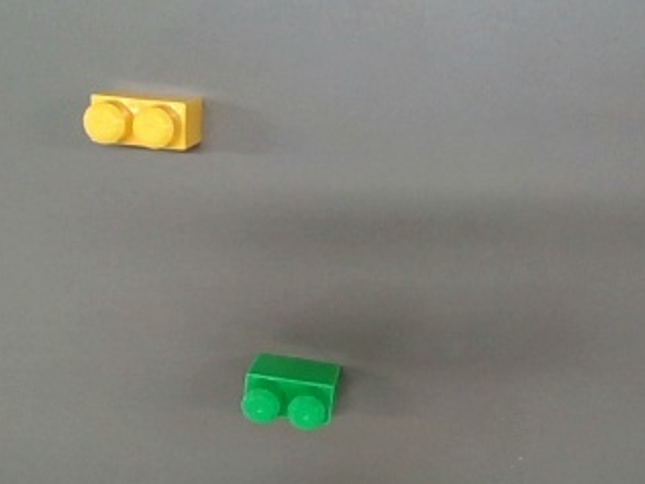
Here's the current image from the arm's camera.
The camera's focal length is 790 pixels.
Q1. If the image were rotated 180 degrees in its own plane, which side of the yellow block located at <147, 123> would the green two-stud brick located at <292, 389> be on, left or right?
A1. Left

Q2. Sorting by position in the frame with the lowest in the image listed first, which of the yellow block located at <147, 123> or the green two-stud brick located at <292, 389> comes first?
A2. The green two-stud brick

